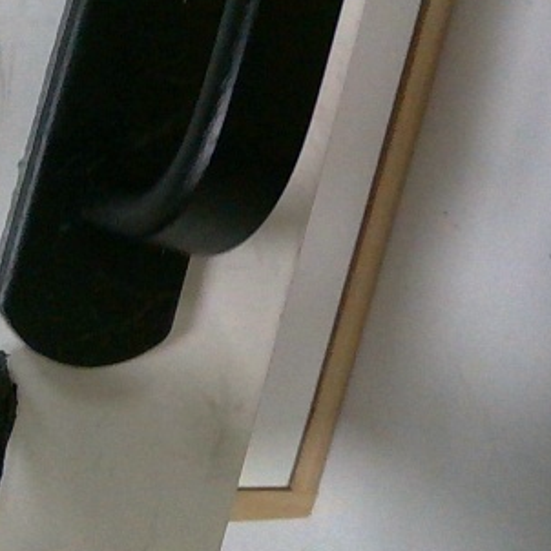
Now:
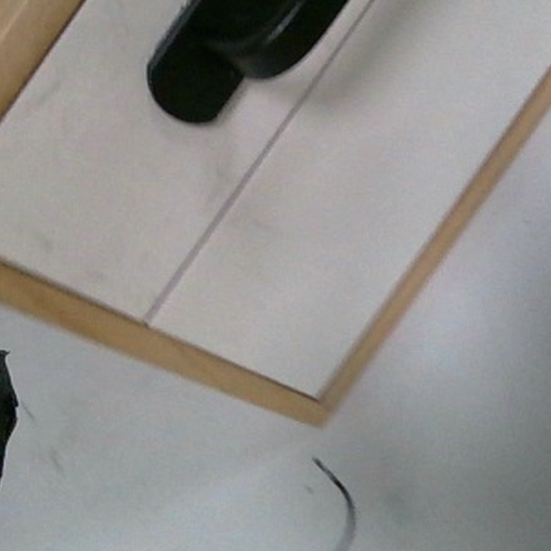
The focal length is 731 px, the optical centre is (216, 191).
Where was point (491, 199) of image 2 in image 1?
[405, 200]
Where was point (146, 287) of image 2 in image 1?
out of view
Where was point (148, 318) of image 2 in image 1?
hidden
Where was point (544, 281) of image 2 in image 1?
[482, 276]
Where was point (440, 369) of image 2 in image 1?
[407, 412]
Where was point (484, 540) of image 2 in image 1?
out of view
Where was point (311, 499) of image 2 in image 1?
out of view
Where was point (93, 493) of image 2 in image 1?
out of view
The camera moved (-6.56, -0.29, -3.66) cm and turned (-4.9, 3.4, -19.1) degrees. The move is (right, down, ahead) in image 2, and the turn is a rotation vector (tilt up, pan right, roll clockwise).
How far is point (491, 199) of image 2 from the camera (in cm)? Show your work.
In image 1: (405, 200)
Lens distortion: small
Without the rotation = (405, 200) rotated by (4.9, -3.4, 19.1) degrees = (357, 192)
Shift in x = 357 − 491 = -134 px
Pixels from centre = 357 − 216 = 141 px
Depth = (focal length × move right − pixels from centre × move ahead) ÷ shift = (731 × (-6.56) − 141 × (-3.66)) ÷ (-134) = (-4795.36 − (-516.06)) ÷ (-134) = -4279.3 ÷ (-134) = 31.9 cm
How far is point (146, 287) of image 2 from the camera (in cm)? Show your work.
In image 1: out of view, so can't triangulate
Depth ≈ 22.8 cm
